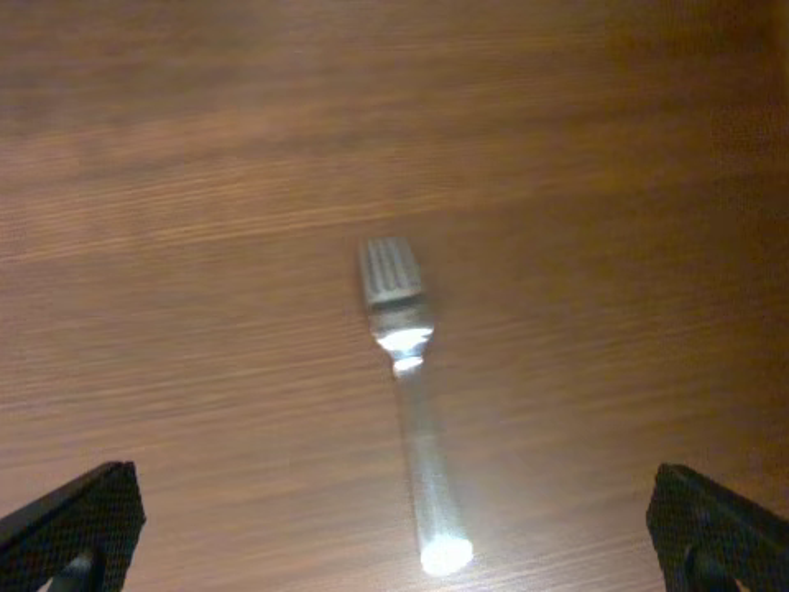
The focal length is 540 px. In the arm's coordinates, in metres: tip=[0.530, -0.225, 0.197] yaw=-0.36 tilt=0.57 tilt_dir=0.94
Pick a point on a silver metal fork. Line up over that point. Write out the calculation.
Silver metal fork: pixel (400, 313)
Going straight down, the gripper lands at: (328, 400)
Error right in the image ≈ 0.037 m
Error up in the image ≈ 0.048 m
Image right, in the arm's axes = (cos(yaw), sin(yaw)) = (cos(-0.36), sin(-0.36)) = (0.936, -0.352)
Image up, in the arm's axes = (-sin(yaw), cos(yaw)) = (0.352, 0.936)
Move = error right × image right + error up × image up = 0.037 × (0.936, -0.352) + 0.048 × (0.352, 0.936) = (0.052, 0.032) m
Target = tip + move = (0.530, -0.225) + (0.052, 0.032) = (0.582, -0.193) m
Distance to move = √(0.052² + 0.032²) = 0.061 m
Already lined up (within 0.02 m)? 0.061 ≥ 0.02, so no
